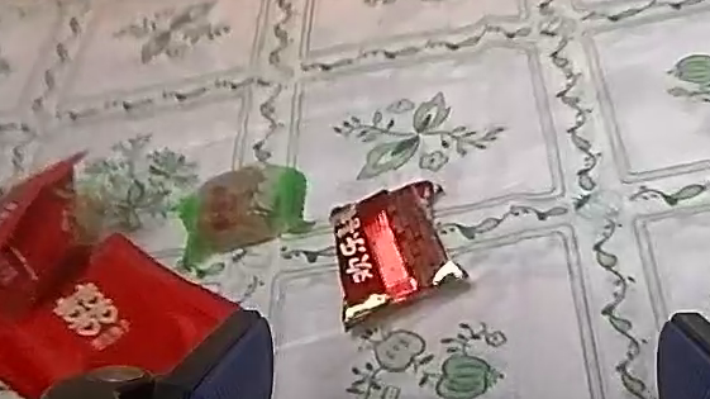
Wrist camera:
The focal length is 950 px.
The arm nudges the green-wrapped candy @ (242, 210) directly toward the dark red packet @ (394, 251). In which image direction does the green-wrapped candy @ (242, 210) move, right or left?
right
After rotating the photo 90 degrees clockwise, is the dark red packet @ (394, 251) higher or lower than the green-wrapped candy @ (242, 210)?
lower
